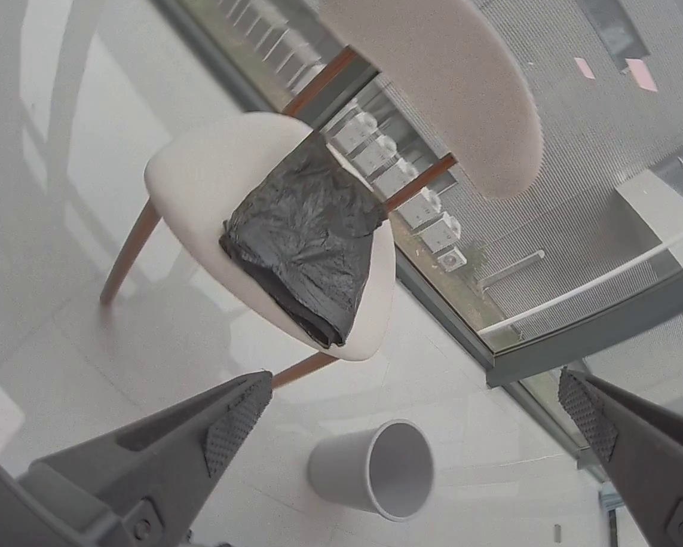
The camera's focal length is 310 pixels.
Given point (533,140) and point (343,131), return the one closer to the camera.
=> That would be point (533,140).
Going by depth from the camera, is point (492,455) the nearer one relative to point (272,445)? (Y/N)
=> N
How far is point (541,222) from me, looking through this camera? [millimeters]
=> It's 984 millimeters away.
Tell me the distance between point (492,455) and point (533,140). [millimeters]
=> Around 1354 millimeters.
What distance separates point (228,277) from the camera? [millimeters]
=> 350 millimeters.
